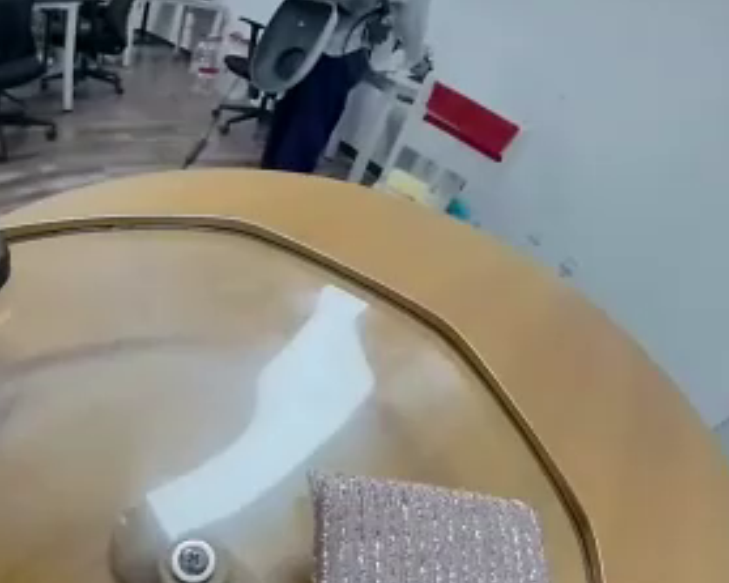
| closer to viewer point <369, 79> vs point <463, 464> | point <463, 464> |
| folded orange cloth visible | No |
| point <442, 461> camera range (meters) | 0.22 |
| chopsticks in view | No |
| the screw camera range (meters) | 0.10 |
